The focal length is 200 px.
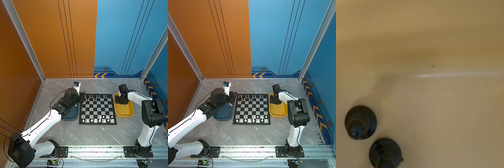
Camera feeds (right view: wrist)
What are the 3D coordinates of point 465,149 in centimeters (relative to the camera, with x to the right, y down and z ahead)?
(2.0, 3.0, 10.6)

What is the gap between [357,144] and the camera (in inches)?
3.67

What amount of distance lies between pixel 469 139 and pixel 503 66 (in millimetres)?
33

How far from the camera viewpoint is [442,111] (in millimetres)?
103

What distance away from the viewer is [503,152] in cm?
11.0

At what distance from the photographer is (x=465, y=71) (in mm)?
103

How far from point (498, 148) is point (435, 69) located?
0.152 ft

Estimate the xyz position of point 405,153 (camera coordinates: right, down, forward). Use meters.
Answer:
(-0.007, 0.032, 0.099)

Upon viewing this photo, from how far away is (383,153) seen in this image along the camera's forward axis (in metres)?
0.087

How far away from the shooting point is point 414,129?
0.328ft

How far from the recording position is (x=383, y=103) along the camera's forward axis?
9.6cm

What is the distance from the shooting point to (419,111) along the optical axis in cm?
10.0

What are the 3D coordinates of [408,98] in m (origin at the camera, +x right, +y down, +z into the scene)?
(-0.006, 0.006, 0.099)

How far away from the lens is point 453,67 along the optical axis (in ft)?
0.333
